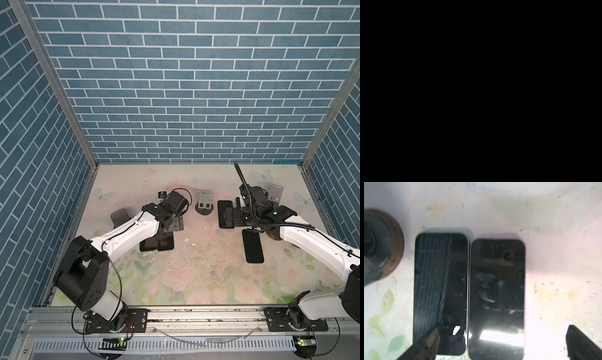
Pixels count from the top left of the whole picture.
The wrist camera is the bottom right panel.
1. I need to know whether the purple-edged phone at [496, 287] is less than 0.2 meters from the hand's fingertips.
Yep
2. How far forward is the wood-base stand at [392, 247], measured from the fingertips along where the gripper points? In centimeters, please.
11.2 centimeters
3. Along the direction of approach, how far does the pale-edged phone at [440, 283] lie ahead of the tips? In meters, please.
0.088 meters
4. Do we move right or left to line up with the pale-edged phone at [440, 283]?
Left
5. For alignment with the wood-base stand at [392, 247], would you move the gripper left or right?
Left
